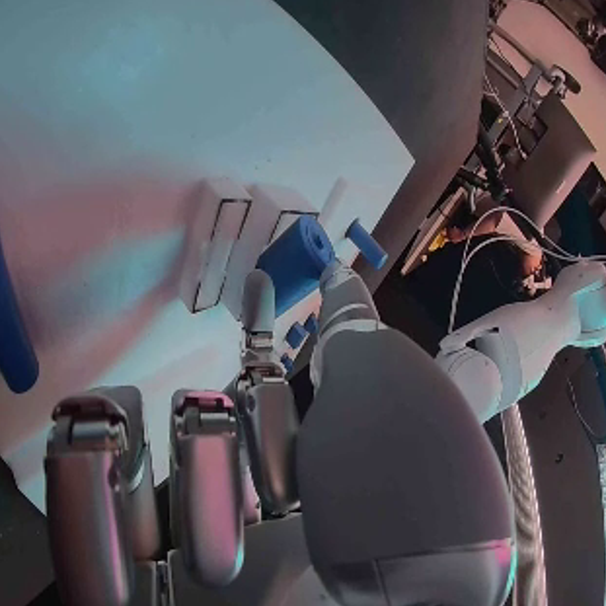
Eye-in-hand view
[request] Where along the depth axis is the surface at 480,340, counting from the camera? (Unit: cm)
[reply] 31.3 cm
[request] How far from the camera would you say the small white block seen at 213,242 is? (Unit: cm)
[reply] 11.5 cm
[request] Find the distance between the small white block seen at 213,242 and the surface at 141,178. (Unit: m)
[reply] 0.040 m
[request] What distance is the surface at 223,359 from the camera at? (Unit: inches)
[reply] 9.0 in
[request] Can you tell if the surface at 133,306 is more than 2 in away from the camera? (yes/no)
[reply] Yes
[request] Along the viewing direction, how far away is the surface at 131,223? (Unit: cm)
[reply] 8.8 cm
